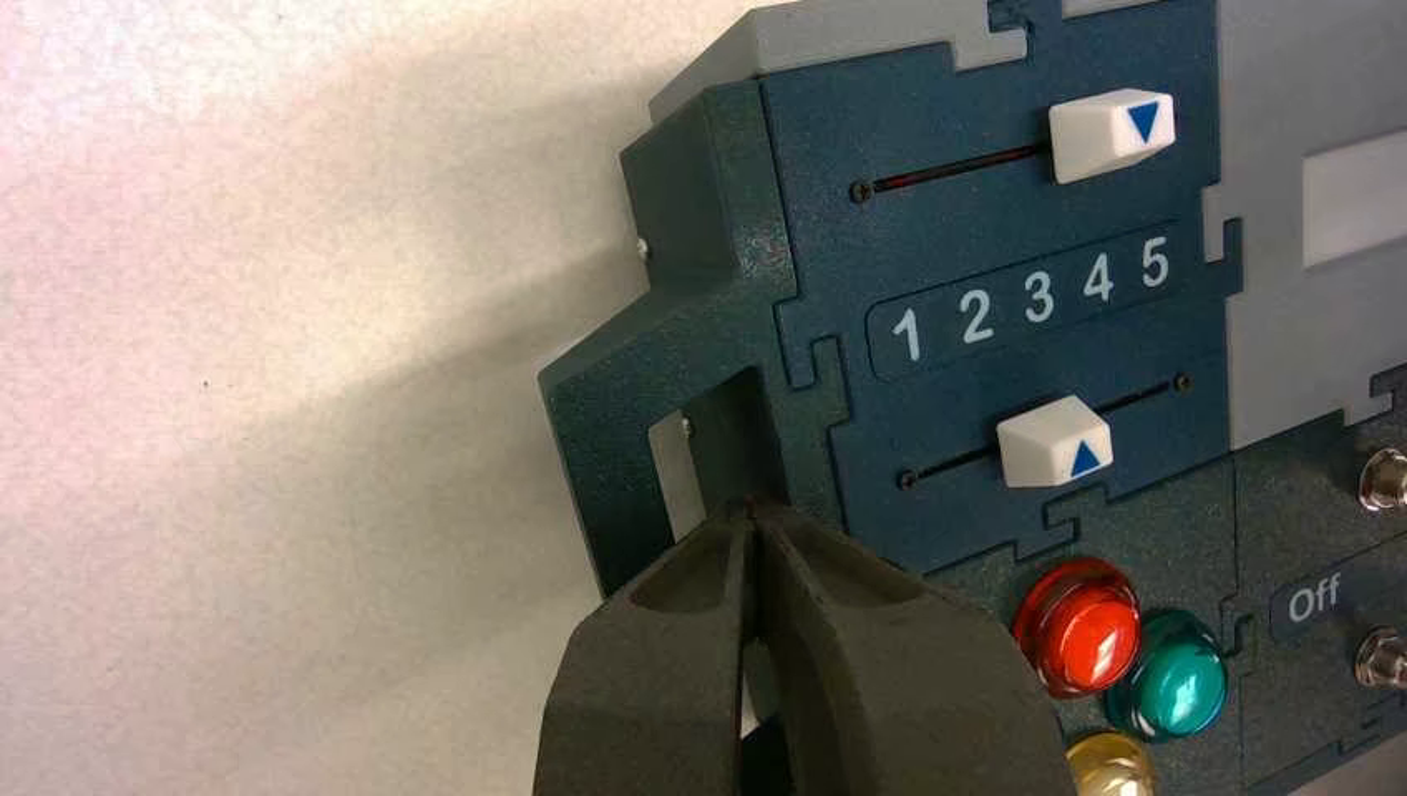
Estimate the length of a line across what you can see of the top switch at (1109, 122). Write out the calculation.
True size ≈ 1.4 cm
Endpoints: (1103, 94), (1121, 168)
Size in the image = sqrt((1121 - 1103)^2 + (168 - 94)^2) = 76 px
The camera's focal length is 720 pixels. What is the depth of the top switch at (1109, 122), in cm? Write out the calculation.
Distance = focal length * true size / size in the image = 720 * 1.4 / 76 = 13.3 cm
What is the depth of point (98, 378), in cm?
17.6
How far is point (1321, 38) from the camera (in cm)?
15.4
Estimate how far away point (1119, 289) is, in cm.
15.0
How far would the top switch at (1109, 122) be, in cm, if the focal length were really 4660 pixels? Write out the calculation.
Distance = focal length * true size / size in the image = 4660 * 1.4 / 76 = 85.8 cm
